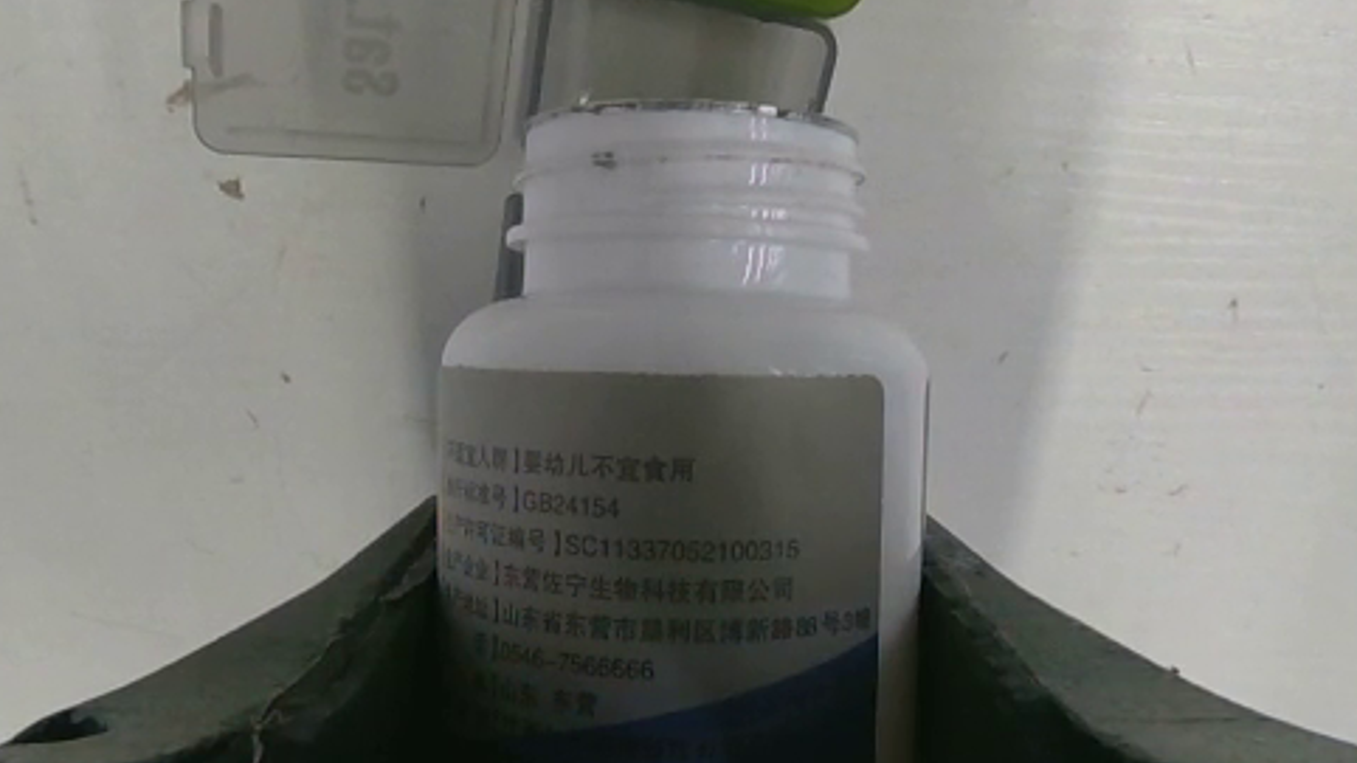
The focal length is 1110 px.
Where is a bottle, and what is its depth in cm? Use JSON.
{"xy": [682, 434], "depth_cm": 9.5}
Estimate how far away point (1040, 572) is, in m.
0.20
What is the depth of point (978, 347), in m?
0.18
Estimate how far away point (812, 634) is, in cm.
9.8
